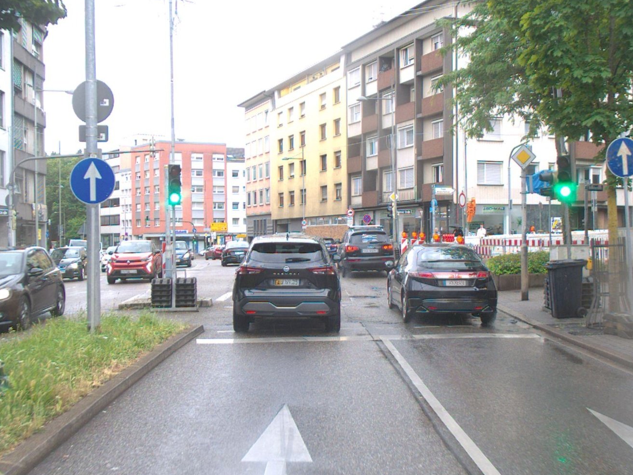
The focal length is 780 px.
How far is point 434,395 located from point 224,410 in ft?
7.27

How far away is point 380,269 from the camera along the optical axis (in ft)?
93.4

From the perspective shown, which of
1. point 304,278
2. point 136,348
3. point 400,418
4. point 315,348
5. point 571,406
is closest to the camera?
point 400,418

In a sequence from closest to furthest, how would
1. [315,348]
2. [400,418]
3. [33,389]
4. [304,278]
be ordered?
[33,389] → [400,418] → [315,348] → [304,278]

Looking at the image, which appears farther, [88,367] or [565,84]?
[565,84]

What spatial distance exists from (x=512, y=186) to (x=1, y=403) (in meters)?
52.3

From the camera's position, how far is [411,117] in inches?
2268

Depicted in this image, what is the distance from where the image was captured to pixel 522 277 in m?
20.9

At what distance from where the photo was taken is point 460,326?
46.4 feet

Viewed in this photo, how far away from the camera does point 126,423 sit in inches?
257

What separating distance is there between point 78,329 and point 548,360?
6133 millimetres

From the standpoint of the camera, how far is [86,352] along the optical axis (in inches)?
336

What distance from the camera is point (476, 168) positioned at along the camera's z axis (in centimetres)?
5424

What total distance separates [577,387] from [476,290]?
18.5ft

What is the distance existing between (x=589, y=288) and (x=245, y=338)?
6631mm

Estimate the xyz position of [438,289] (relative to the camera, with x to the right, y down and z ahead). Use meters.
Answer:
(2.22, 0.91, 14.23)

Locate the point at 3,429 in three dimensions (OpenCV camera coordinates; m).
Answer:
(-2.23, 1.30, 5.51)

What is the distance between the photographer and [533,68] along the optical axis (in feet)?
45.1

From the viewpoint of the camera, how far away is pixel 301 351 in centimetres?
1085

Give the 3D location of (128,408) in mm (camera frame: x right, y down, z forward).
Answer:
(-1698, 1472, 7003)

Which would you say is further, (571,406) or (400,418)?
(571,406)

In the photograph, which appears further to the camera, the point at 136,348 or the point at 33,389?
the point at 136,348

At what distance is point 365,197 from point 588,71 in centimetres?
5206
